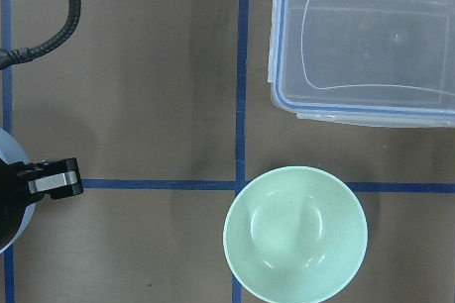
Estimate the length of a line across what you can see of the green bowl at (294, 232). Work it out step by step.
Actual size ≈ 13.2 cm
Edge pixels: (223, 236), (367, 236)
Size in the image = 367 - 223 = 144 px
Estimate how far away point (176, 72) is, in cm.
46.9
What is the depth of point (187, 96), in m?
0.471
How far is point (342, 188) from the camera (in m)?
0.421
